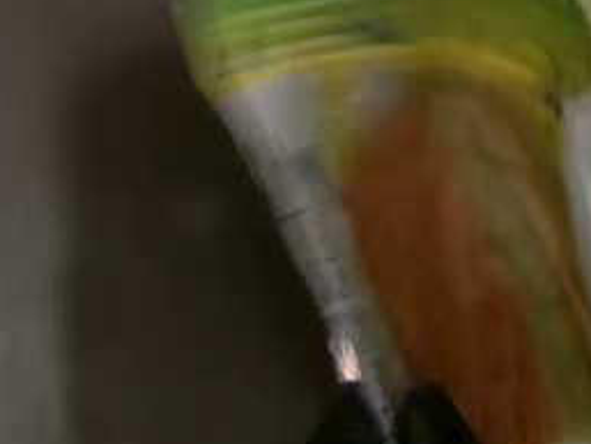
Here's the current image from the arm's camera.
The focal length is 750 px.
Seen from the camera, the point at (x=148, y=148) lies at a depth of 0.092 m.
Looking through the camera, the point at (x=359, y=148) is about 0.084 m away.
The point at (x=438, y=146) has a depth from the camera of 0.082 m.
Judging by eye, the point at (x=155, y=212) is 0.094 m from the camera.
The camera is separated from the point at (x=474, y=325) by 0.085 m.
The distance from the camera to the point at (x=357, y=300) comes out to 0.087 m.
